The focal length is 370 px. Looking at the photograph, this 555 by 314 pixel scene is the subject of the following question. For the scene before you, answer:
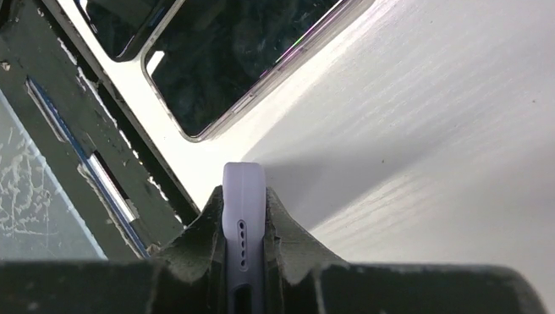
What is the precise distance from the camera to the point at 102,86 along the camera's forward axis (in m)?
0.287

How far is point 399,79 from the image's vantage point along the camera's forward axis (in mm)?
180

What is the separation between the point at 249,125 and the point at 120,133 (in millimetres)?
125

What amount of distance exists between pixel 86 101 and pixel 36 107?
7.3 cm

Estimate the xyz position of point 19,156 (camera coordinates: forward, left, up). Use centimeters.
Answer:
(36.8, 27.5, 0.1)

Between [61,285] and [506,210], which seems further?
[506,210]

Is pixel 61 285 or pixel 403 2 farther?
pixel 403 2

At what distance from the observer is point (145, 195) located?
0.292 m

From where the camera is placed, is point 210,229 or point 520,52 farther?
point 520,52

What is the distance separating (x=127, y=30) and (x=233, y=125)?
0.101m

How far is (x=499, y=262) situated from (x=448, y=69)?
0.095 metres

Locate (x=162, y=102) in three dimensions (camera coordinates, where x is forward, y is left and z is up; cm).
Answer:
(24.5, 7.9, 3.7)

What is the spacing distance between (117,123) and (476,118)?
24.9 cm

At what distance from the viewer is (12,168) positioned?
15.09 inches

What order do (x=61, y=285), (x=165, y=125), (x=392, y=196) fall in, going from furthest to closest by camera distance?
(x=165, y=125) > (x=392, y=196) > (x=61, y=285)

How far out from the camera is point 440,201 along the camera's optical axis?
18.6 cm

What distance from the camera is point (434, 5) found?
16.5 centimetres

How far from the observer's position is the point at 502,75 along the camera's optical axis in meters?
0.161

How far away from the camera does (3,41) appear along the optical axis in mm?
326

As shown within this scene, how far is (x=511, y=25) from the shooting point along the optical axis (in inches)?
6.11

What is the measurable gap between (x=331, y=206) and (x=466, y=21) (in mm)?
114

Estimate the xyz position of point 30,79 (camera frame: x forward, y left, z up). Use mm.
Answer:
(321, 230, 72)

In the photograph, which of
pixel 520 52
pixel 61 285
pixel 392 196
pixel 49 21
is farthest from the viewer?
pixel 49 21
